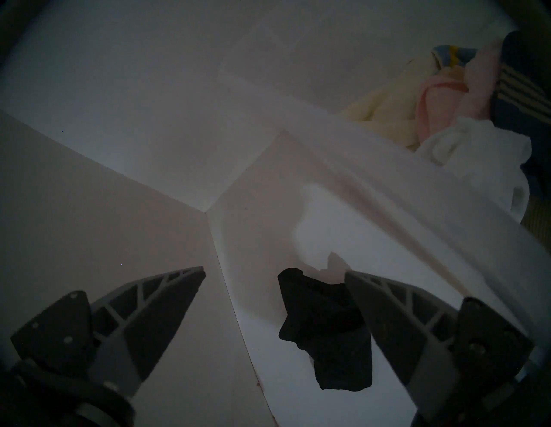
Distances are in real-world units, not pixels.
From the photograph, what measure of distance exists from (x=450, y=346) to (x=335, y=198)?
279 millimetres

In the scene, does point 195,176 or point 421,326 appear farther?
point 195,176

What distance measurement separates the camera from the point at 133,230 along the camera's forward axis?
312mm

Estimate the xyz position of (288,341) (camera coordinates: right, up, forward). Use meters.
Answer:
(0.019, -0.166, 0.258)

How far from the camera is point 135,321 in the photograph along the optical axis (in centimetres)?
6.0

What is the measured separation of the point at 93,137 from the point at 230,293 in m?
0.368

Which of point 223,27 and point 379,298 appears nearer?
point 379,298

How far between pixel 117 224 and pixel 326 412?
38.8 centimetres

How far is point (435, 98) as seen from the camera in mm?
164

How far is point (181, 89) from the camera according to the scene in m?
0.322

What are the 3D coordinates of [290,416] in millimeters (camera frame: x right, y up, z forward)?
(22, -279, 239)

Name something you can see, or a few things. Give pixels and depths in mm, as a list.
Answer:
- socks [325, 328]: 232 mm

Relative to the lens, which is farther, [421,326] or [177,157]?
[177,157]

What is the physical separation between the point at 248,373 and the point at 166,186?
378 mm

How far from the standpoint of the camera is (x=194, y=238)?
0.427m

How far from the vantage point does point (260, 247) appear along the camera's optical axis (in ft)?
1.243

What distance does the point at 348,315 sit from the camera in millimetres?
223

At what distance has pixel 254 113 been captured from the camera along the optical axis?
0.403 metres
